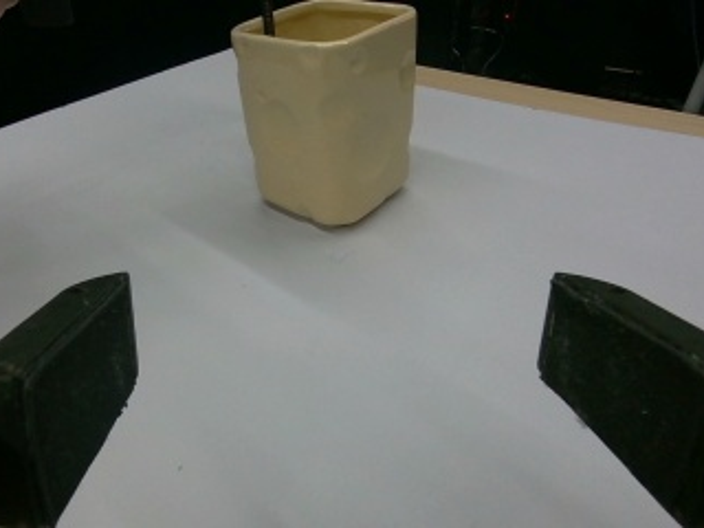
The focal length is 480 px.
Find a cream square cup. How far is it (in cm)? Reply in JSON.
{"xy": [326, 71], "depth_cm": 22.8}
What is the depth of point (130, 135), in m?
0.442
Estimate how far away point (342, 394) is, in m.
0.200
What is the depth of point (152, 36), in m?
0.933
